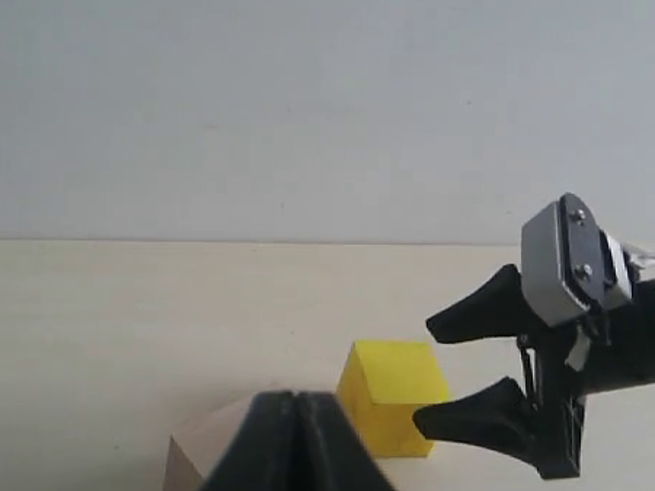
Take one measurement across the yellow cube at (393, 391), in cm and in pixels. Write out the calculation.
True size ≈ 8.2 cm
Endpoints: (393, 341), (393, 456)
Apparent size = 456 - 341 = 115 px
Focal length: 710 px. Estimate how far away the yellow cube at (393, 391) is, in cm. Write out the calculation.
Depth = focal length × true size / apparent size = 710 × 8.2 / 115 = 50.6 cm
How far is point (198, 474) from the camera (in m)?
0.395
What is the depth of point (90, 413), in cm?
50.6
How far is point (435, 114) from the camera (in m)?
0.658
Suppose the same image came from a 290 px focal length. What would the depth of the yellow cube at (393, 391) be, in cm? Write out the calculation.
Depth = focal length × true size / apparent size = 290 × 8.2 / 115 = 20.7 cm
